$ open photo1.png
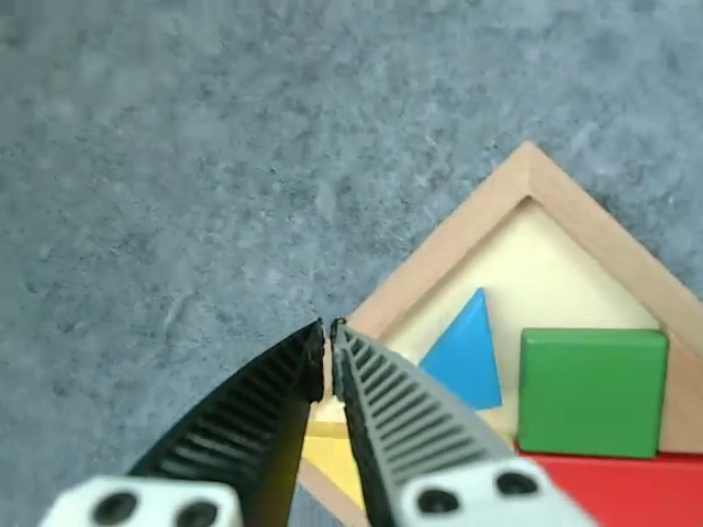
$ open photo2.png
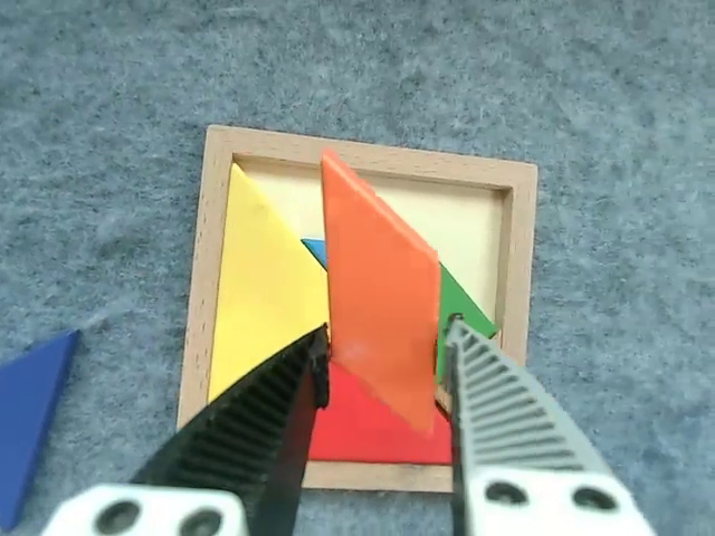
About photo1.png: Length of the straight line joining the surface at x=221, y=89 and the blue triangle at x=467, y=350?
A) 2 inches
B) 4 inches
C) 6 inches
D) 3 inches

B

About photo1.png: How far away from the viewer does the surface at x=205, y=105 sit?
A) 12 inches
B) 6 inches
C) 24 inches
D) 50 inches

B

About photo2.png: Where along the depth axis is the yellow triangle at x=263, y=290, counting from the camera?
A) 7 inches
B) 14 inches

A

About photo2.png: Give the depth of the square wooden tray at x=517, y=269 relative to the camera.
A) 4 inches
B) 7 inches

B

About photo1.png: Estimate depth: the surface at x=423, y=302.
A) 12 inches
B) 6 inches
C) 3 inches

B

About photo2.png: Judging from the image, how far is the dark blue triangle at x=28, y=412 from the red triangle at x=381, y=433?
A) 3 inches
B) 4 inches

B

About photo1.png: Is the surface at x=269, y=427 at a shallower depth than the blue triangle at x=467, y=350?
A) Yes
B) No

A

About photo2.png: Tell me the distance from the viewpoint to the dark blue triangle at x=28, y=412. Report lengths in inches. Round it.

6 inches

